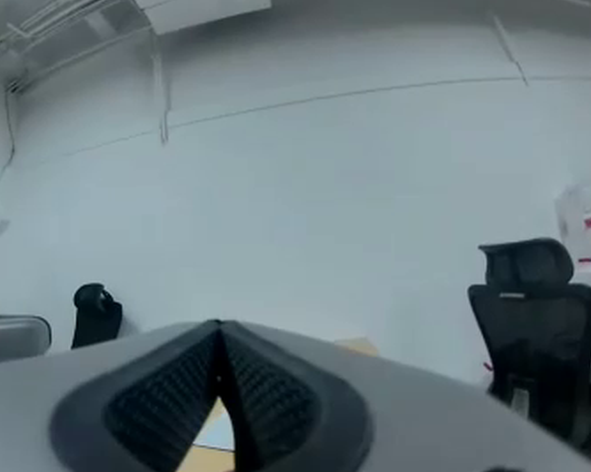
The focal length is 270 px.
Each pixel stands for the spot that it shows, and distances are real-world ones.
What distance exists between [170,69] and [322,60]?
1.15 metres

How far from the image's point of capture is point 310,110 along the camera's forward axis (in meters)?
1.57

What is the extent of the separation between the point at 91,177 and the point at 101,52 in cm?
130.1

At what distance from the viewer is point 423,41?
1.62 m

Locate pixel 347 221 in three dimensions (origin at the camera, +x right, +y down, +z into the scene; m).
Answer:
(0.287, -0.074, 1.505)

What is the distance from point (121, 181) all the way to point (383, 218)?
1.69 metres

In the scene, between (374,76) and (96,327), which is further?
(374,76)

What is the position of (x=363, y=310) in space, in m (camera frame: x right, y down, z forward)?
(0.364, 0.393, 1.462)

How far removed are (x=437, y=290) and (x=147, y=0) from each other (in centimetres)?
247.7

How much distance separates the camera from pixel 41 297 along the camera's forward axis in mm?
1454

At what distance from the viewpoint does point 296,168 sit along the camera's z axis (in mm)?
1534

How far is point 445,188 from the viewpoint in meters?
1.52

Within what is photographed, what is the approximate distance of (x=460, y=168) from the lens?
1.52 metres

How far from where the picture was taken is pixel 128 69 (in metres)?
1.62

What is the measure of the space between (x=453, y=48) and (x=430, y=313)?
70.03 inches

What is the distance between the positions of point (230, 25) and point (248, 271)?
1.86 m

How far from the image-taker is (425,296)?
1464 millimetres

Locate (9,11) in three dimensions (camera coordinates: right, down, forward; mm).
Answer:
(-2138, -1705, 825)

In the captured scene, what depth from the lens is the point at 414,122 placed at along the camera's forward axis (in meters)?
1.55

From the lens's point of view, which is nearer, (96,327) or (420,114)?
(96,327)

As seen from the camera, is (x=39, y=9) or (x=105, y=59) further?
(x=105, y=59)
